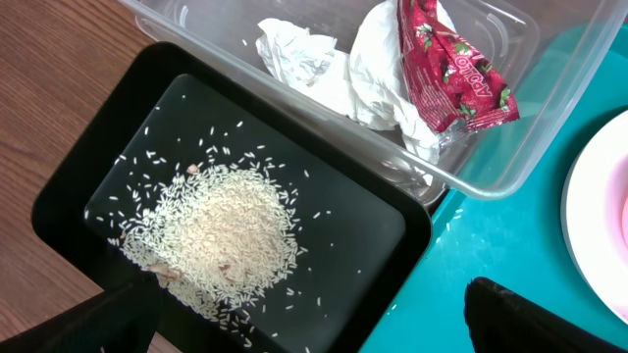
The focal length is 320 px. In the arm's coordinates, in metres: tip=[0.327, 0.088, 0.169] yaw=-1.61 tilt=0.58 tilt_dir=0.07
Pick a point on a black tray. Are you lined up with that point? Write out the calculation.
Black tray: pixel (376, 226)
Spot straight below the gripper: (328, 242)
Gap right in the image ≈ 0.039 m
Gap up in the image ≈ 0.014 m
Image right, in the arm's axes = (cos(yaw), sin(yaw)) = (cos(-1.61), sin(-1.61)) = (-0.039, -0.999)
Image up, in the arm's axes = (-sin(yaw), cos(yaw)) = (0.999, -0.039)
Move = gap right · image right + gap up · image up = 0.039 · (-0.039, -0.999) + 0.014 · (0.999, -0.039) = (0.012, -0.040) m
New position = tip + move = (0.327, 0.088) + (0.012, -0.040) = (0.339, 0.048) m
Distance to move = √(0.012² + (-0.040)²) = 0.042 m
Lined up (within 0.02 m)? 0.042 ≥ 0.02, so no
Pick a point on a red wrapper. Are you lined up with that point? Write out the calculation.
Red wrapper: pixel (458, 89)
Spot straight below the gripper: (328, 242)
Gap right in the image ≈ 0.087 m
Gap up in the image ≈ 0.105 m
Image right, in the arm's axes = (cos(yaw), sin(yaw)) = (cos(-1.61), sin(-1.61)) = (-0.039, -0.999)
Image up, in the arm's axes = (-sin(yaw), cos(yaw)) = (0.999, -0.039)
Move = gap right · image right + gap up · image up = 0.087 · (-0.039, -0.999) + 0.105 · (0.999, -0.039) = (0.102, -0.091) m
New position = tip + move = (0.327, 0.088) + (0.102, -0.091) = (0.429, -0.003) m
Distance to move = √(0.102² + (-0.091)²) = 0.137 m
Lined up (within 0.02 m)? 0.137 ≥ 0.02, so no
